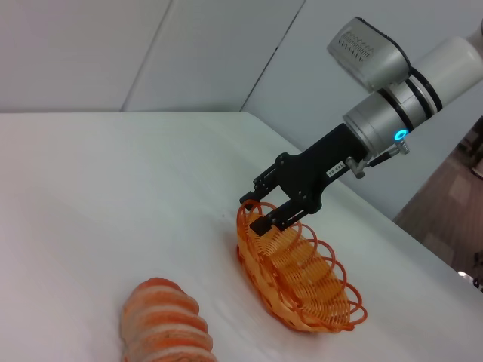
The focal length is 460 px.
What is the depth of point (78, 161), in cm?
49.4
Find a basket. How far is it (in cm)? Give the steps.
Location: (299, 286)
Opposite edges: (251, 201), (332, 332)
Apparent size = √((332 − 251)² + (332 − 201)²) = 154 px
Actual size ≈ 15.0 cm
Depth = focal length × actual size ÷ apparent size = 460 × 15.0 ÷ 154 = 44.8 cm
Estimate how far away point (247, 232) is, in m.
0.468
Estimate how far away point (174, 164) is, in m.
0.604
